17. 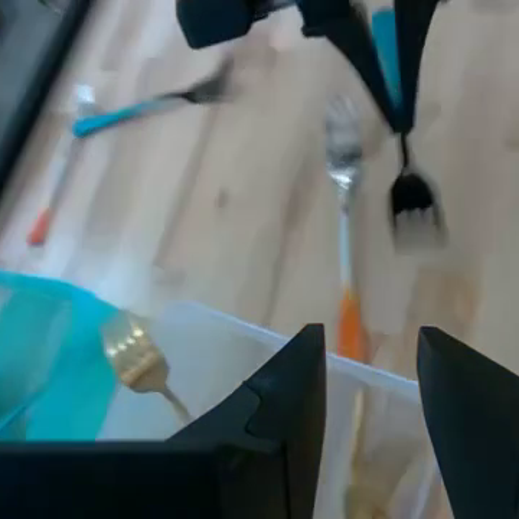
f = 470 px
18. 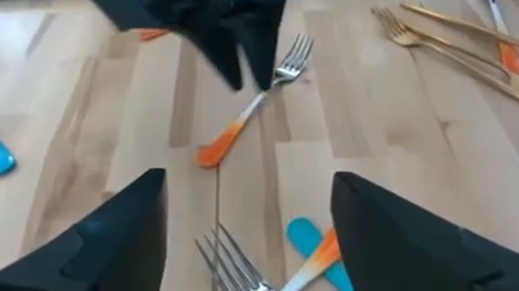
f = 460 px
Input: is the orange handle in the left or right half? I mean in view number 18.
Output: right
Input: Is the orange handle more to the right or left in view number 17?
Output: right
